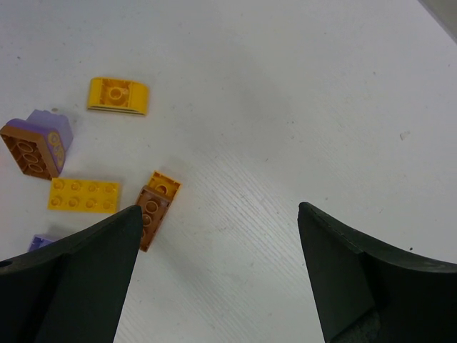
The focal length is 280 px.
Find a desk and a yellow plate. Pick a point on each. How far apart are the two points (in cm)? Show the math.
Desk: at (300, 86), depth: about 35.9 cm
Yellow plate: at (83, 195), depth: about 27.8 cm
Difference across the image: about 26.9 cm
Depth difference = 35.9 - 27.8 = 8.1 cm
Total distance = sqrt(difference across the image^2 + depth difference^2) = sqrt(26.9^2 + 8.1^2) = 28.1 cm
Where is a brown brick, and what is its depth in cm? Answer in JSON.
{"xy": [28, 148], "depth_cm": 25.2}
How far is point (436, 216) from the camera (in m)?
0.37
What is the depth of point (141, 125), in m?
0.32
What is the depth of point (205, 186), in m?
0.32
